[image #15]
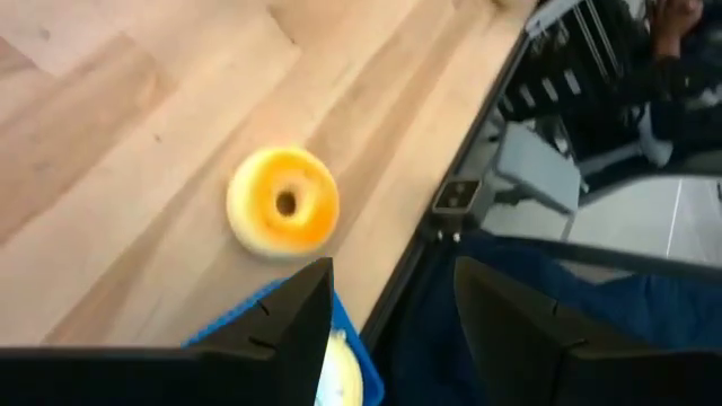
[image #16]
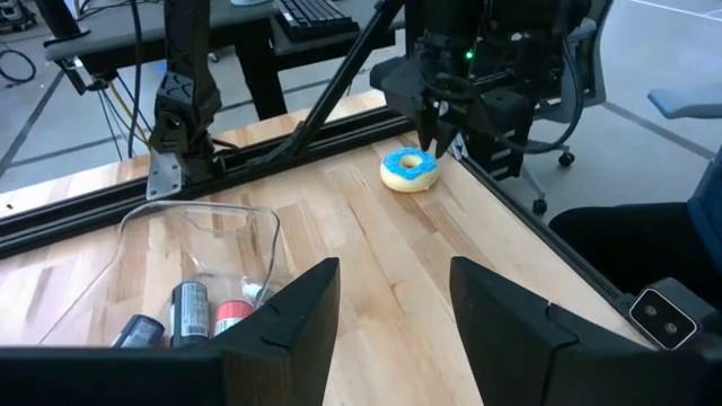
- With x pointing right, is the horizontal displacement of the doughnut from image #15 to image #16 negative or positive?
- Positive.
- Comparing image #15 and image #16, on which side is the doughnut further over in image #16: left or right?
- Right.
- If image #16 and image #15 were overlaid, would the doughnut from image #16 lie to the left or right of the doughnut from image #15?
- Right.
